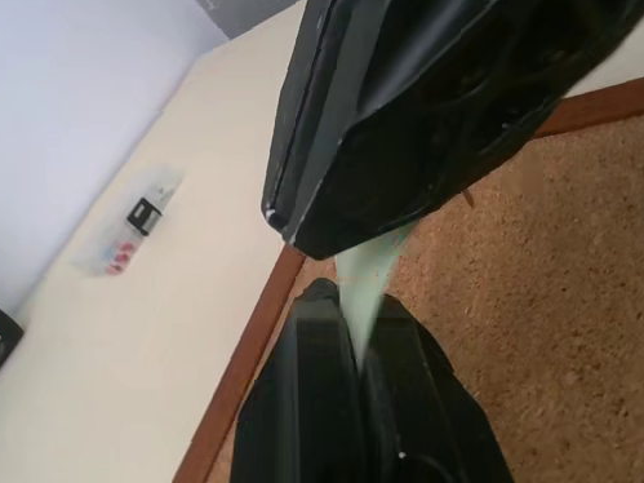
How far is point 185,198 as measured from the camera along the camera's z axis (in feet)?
1.511

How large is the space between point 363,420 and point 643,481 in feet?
0.305

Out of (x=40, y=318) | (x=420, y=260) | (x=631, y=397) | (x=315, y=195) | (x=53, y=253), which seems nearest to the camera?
(x=315, y=195)

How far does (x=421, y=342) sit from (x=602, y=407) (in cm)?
8.8

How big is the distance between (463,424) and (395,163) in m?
0.033

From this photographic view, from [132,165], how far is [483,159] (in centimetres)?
65.1

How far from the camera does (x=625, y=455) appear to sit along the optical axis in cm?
12.2

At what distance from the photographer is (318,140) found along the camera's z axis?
0.215 feet

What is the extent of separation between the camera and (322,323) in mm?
74

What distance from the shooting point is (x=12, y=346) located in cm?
49.9

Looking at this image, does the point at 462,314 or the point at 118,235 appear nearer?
the point at 462,314

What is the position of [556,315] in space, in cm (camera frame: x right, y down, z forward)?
(7.0, 2.2, 15.5)

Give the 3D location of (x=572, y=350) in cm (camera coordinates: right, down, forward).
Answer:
(7.1, 3.1, 14.6)

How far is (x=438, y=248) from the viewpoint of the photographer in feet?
0.665

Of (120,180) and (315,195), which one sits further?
(120,180)

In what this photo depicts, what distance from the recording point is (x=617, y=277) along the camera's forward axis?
0.498ft

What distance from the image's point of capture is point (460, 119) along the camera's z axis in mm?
63

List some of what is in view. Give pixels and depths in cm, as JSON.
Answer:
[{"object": "pale green note", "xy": [373, 270], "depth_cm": 8.3}]
